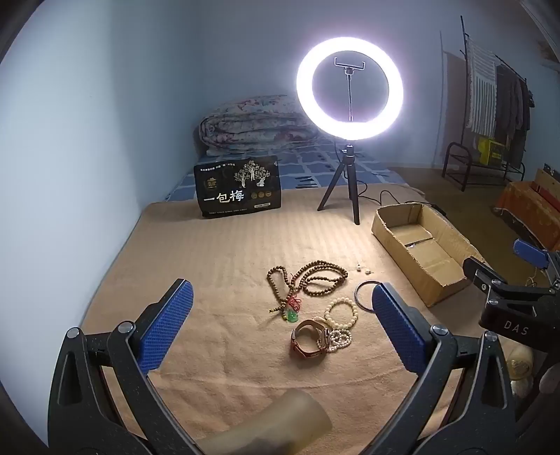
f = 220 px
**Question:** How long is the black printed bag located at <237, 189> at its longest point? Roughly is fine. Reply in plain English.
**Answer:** From one end to the other, the black printed bag located at <237, 189> is roughly 24 cm.

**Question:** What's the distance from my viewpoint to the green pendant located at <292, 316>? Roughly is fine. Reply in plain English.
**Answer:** The green pendant located at <292, 316> sits 33 cm from the camera.

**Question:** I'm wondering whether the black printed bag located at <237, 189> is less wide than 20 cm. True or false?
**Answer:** true

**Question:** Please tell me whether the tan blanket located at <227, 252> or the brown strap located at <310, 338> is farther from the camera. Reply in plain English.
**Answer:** Of the two, the tan blanket located at <227, 252> and the brown strap located at <310, 338>, the farther is the tan blanket.

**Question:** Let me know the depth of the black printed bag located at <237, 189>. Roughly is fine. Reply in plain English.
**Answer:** The black printed bag located at <237, 189> lies at roughly 58 cm from the camera.

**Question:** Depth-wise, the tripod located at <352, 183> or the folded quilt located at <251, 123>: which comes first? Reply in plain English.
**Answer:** From the camera's viewpoint, the closer of the tripod located at <352, 183> and the folded quilt located at <251, 123> is the tripod.

